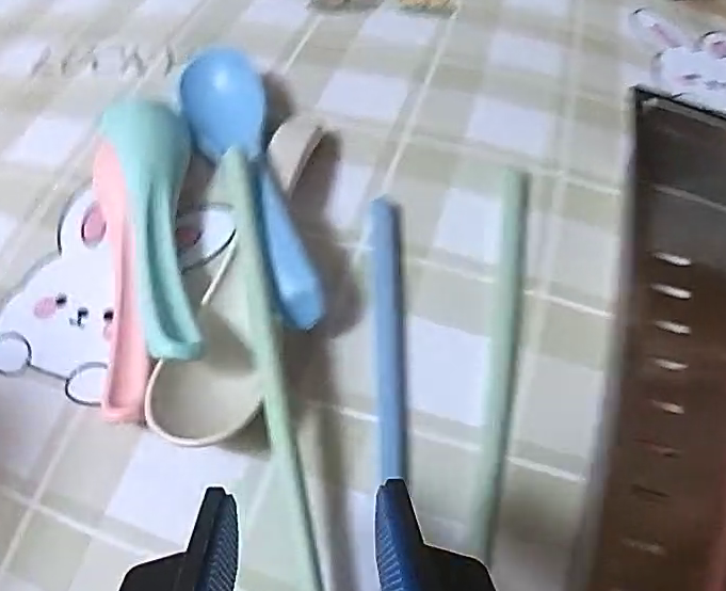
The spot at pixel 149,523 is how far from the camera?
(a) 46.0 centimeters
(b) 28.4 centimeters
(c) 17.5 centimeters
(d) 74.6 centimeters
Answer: (c)
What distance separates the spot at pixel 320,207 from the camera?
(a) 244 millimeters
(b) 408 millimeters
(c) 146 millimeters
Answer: (a)
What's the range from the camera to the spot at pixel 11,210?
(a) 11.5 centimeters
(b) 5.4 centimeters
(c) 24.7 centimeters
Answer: (c)
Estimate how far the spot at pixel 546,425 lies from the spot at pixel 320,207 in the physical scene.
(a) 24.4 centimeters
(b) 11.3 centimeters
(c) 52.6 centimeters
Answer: (b)
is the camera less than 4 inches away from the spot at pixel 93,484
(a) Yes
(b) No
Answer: (b)
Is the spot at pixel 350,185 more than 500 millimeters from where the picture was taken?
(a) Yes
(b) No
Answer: (b)
